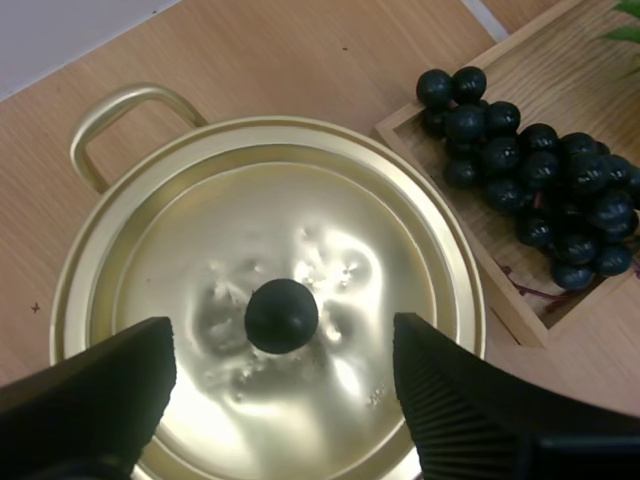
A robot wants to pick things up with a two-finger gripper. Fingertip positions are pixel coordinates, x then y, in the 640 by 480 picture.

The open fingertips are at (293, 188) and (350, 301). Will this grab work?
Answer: No

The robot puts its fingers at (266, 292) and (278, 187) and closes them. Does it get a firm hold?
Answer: No

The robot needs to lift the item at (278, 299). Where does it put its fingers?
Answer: [[218, 323], [340, 305]]

